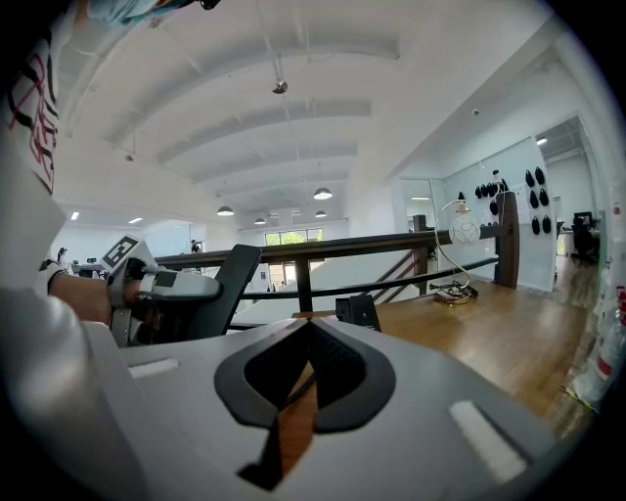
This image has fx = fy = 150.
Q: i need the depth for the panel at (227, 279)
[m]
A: 0.17
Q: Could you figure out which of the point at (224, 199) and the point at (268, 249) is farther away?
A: point at (224, 199)
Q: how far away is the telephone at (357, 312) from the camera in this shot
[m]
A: 0.41
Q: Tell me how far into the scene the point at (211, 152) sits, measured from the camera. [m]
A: 3.13
